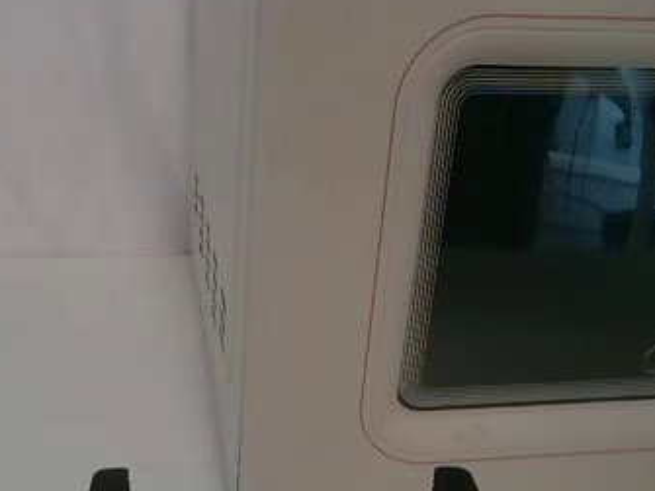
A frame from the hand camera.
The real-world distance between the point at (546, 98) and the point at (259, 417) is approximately 140 millimeters.
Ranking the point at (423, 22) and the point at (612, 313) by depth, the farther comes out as the point at (612, 313).
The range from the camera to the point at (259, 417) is 268 millimeters.
